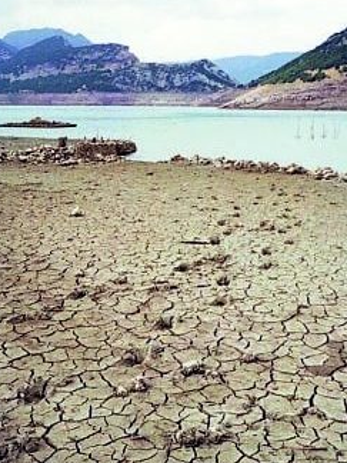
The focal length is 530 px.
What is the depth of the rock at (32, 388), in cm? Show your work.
Edges: (16, 392), (46, 392)
Physical span ~ 25.1 cm
Span in pixels = 46 - 16 = 30 px
Depth = focal length * physical span / span in pixels = 530 * 25.1 / 30 = 443.4 cm
